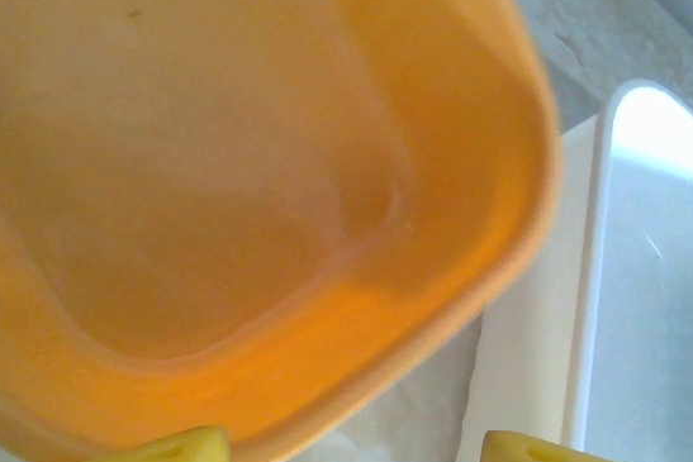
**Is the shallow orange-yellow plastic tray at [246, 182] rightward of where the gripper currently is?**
no

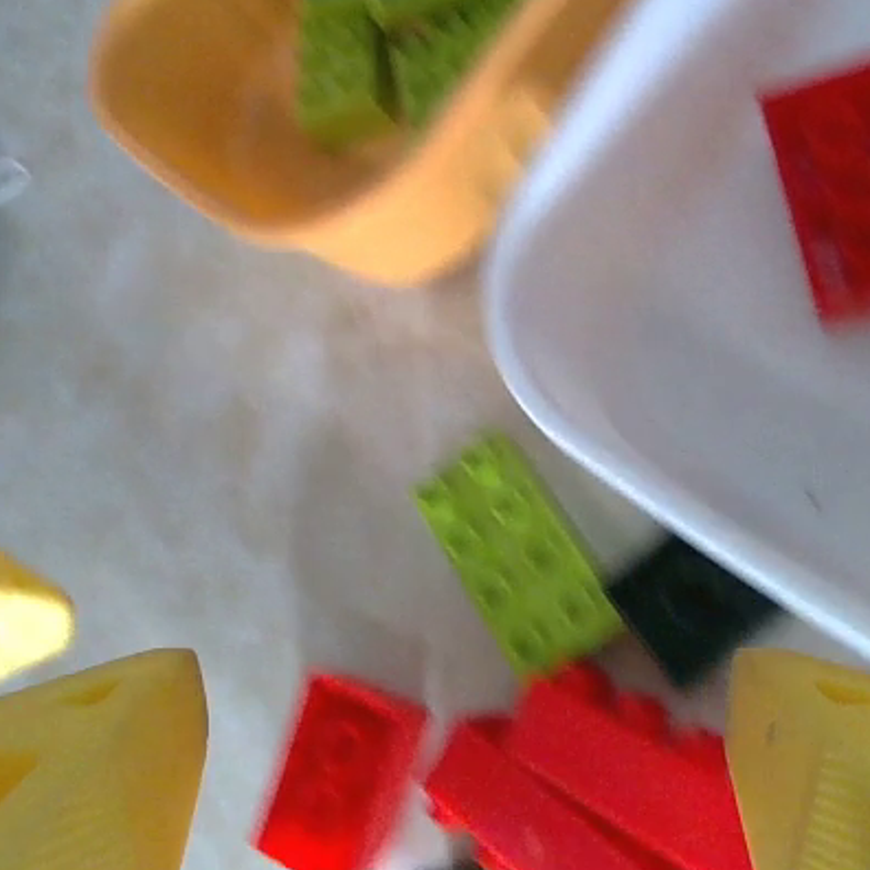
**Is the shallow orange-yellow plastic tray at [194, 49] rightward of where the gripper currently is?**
no

